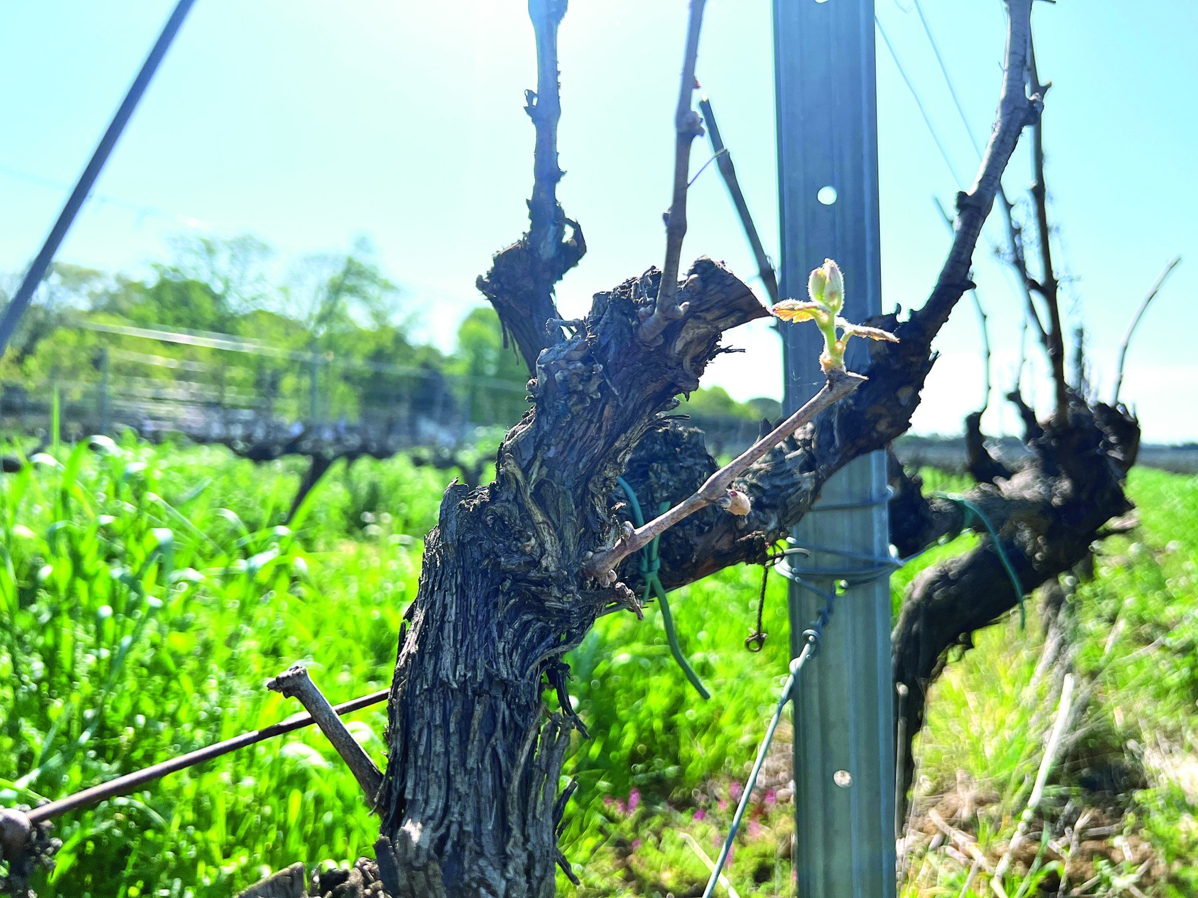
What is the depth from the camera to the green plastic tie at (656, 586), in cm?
40.2
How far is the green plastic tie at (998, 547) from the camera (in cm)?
64.1
